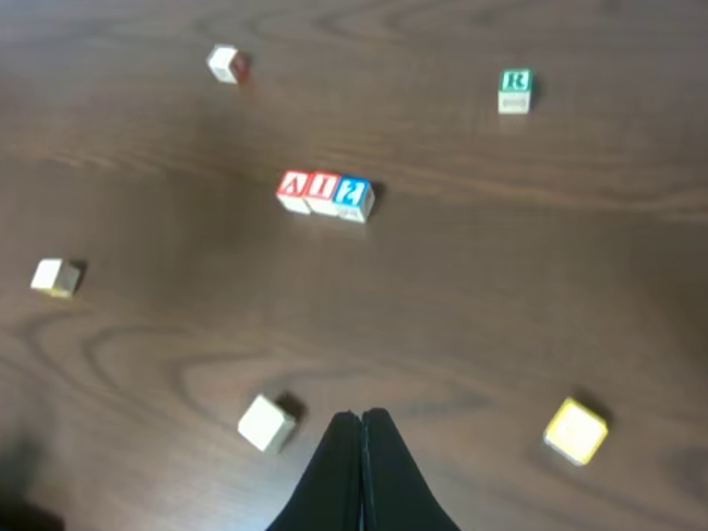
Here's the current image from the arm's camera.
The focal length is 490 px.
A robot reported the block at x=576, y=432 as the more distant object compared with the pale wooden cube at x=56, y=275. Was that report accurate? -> No
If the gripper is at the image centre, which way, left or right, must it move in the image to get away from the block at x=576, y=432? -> Left
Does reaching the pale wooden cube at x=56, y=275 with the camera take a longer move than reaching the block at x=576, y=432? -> Yes
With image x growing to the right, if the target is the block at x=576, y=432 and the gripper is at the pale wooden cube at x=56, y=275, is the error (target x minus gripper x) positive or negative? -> Positive
